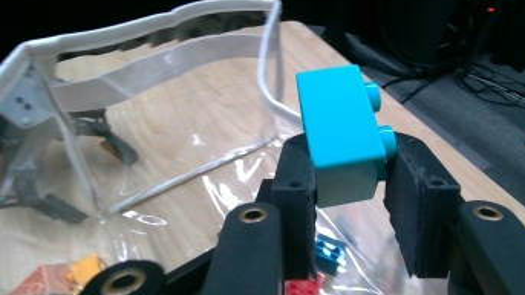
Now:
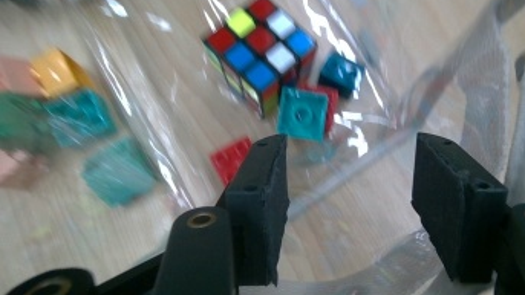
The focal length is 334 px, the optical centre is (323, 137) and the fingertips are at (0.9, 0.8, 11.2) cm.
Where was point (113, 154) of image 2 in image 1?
out of view
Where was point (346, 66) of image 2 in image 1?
[330, 246]
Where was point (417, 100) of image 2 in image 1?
[390, 263]
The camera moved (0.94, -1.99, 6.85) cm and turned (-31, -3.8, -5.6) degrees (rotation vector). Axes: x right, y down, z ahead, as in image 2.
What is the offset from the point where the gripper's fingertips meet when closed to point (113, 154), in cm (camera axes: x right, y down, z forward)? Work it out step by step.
In image 1: out of view, so can't triangulate
Estimated depth ≈ 22.5 cm
Right of the camera ≈ -14.3 cm
Down from the camera ≈ 1.2 cm
From the fingertips = (right, down, depth) − fingertips = (-14.3, 1.2, 22.5) − (0.9, 0.8, 11.2) = (-15.2, 0.4, 11.3) cm
If I closed now, would that point be between the fingertips? no
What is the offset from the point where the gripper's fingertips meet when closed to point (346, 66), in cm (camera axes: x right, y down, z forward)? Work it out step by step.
In image 1: (330, 246)
Lens distortion: small
With the camera's turn undone = (330, 246) rotated by (31, 3.8, 5.6) degrees = (351, 62)
Shift in x = 351 − 346 = 5 px, too small to triangulate
Estimated depth ≈ 25.7 cm
Right of the camera = (x − centre x) × depth ÷ focal length = (346 − 323) × 25.7 ÷ 334 = 1.8 cm
Down from the camera = (y − centre y) × depth ÷ focal length = (66 − 137) × 25.7 ÷ 334 = -5.5 cm
From the fingertips = (right, down, depth) − fingertips = (1.8, -5.5, 25.7) − (0.9, 0.8, 11.2) = (0.9, -6.3, 14.5) cm
If I closed now, would that point be between the fingertips? no
